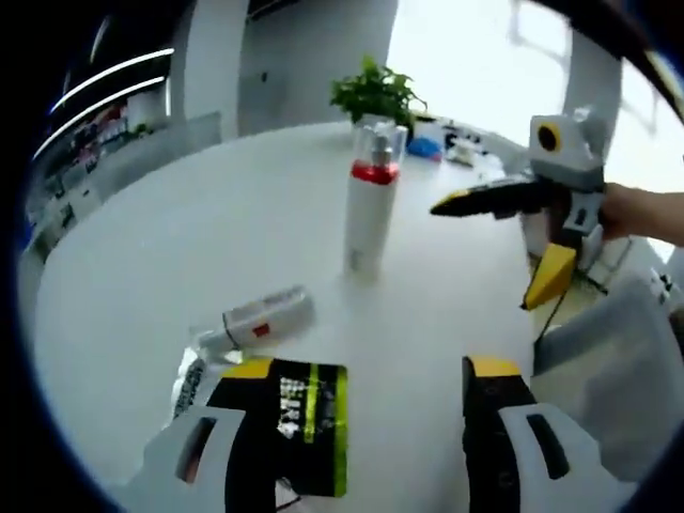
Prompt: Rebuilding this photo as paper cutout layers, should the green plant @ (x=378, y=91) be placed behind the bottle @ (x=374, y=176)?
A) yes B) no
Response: A

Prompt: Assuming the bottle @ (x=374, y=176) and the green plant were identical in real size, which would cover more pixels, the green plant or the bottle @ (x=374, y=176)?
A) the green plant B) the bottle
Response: B

